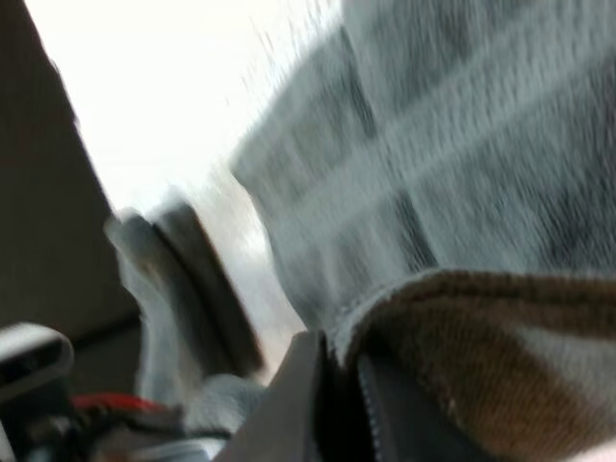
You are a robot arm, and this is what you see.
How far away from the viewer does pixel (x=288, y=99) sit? Estimated at 30.0 centimeters.
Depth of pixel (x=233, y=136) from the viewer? Approximately 36.5 centimeters.
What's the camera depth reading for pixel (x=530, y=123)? The camera is 20.0 centimeters from pixel (x=530, y=123).
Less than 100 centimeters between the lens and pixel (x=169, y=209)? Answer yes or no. yes
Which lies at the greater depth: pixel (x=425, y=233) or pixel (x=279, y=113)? That would be pixel (x=279, y=113).
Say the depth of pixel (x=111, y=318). It's about 105.2 centimeters away.
